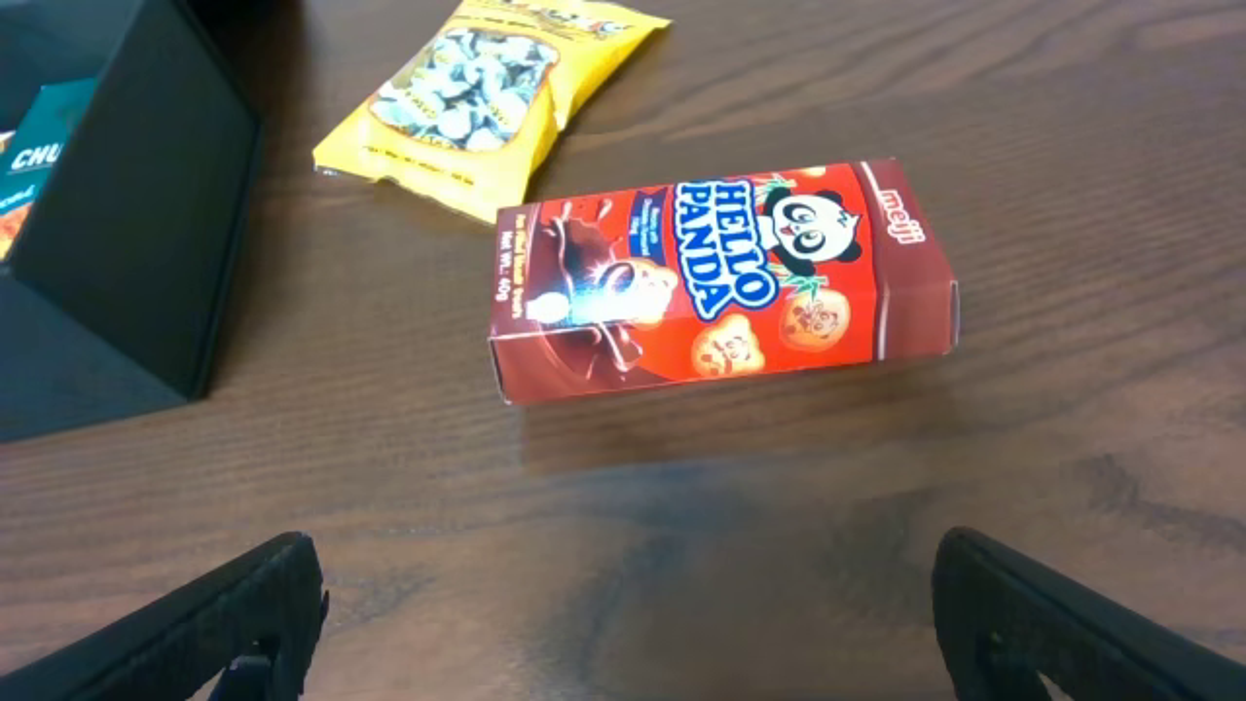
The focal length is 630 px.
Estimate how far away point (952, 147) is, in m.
0.27
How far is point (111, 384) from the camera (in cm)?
22.4
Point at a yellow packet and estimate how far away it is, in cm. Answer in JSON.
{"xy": [452, 133], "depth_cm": 27.9}
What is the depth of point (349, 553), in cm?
20.3
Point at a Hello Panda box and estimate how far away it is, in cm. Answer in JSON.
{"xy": [760, 273], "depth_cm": 19.1}
